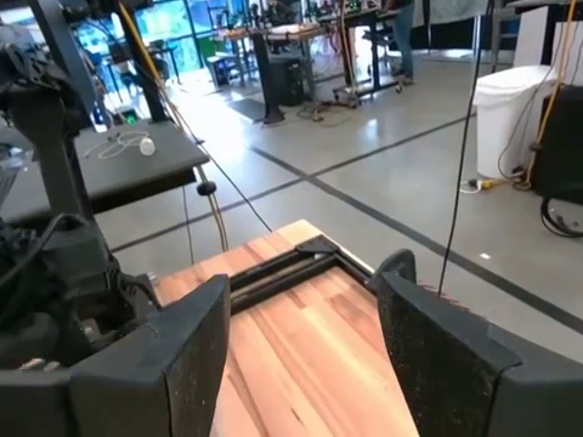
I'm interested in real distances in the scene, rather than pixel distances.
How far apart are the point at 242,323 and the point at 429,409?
545 millimetres

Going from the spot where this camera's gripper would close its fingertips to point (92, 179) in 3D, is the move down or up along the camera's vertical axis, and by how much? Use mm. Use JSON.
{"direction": "up", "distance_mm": 107}

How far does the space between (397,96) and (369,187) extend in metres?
2.293

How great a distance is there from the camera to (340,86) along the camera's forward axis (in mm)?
4698

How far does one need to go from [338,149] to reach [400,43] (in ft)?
6.424

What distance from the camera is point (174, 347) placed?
6.4cm

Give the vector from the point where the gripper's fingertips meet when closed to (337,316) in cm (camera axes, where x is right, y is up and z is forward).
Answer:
(6.2, -12.6, 47.9)

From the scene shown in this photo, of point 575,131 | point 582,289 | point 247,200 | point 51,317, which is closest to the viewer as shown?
point 51,317

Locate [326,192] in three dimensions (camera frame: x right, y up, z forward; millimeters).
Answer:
(239, 183, 2789)

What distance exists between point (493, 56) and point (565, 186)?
113.21 inches

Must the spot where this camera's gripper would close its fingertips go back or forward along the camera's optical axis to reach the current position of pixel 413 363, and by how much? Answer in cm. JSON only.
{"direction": "back", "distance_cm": 2.4}

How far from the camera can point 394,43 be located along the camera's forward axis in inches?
185.23

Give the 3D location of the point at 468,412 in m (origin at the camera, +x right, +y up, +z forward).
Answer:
(0.030, -0.033, 0.067)

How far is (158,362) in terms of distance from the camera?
59 millimetres

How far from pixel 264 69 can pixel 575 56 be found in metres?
2.942

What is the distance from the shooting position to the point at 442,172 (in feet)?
9.090

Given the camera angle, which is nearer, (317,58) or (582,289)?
(582,289)

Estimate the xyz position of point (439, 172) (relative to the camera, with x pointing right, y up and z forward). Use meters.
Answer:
(1.018, 0.315, 2.777)

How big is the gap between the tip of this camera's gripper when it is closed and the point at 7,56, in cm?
46.3

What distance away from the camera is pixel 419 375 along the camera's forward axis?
0.275 ft

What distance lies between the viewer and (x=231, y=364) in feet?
1.760

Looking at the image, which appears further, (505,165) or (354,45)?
(354,45)

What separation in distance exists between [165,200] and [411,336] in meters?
3.176

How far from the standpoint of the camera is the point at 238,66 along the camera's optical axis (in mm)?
5134

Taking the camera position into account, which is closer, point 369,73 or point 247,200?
point 247,200

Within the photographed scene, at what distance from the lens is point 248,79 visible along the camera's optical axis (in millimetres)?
5297

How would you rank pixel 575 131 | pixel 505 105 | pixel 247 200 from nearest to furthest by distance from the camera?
pixel 575 131 < pixel 505 105 < pixel 247 200
